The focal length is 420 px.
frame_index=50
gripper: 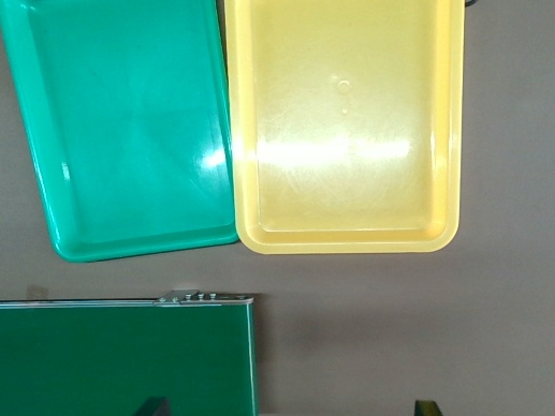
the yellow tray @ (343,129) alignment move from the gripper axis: right by 3.7 centimeters, up by 17.7 centimeters
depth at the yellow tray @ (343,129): 50.3 centimeters
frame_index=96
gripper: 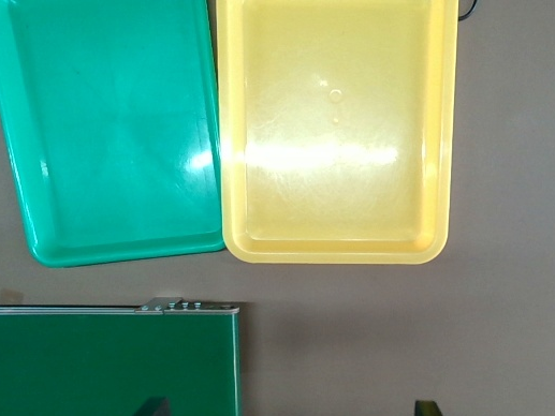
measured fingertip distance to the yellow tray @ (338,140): 39.3 centimeters
